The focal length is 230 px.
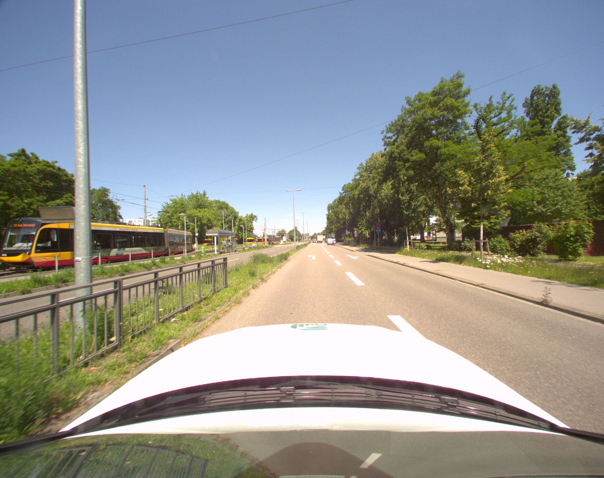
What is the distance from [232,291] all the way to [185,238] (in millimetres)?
16583

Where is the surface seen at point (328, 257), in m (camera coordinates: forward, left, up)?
(20.02, -1.97, -1.70)

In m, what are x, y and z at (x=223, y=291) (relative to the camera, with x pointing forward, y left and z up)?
(6.18, 2.27, -1.44)

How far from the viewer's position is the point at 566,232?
10.9 meters

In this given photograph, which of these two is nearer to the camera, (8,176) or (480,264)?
(480,264)

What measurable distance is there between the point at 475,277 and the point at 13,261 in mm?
23851

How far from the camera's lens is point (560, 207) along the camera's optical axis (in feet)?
70.8

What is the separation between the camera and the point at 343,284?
24.9ft

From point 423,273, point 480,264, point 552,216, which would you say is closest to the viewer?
point 423,273

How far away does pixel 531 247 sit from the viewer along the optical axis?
44.3 ft

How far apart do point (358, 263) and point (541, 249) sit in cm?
1173

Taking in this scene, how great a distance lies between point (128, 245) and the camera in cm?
2114

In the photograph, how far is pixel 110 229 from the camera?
19.0m

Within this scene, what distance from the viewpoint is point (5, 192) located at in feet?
91.0

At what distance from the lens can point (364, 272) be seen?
1041 cm

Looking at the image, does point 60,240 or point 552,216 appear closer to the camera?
point 60,240

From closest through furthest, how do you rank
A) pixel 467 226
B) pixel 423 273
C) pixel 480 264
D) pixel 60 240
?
pixel 423 273
pixel 480 264
pixel 60 240
pixel 467 226

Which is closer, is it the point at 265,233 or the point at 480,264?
the point at 480,264

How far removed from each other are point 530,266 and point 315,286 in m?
8.28

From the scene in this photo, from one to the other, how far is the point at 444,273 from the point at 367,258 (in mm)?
9149

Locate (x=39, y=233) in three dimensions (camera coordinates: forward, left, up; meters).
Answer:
(14.12, 16.65, 0.27)

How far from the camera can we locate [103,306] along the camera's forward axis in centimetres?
285

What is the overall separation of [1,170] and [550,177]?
62.4m
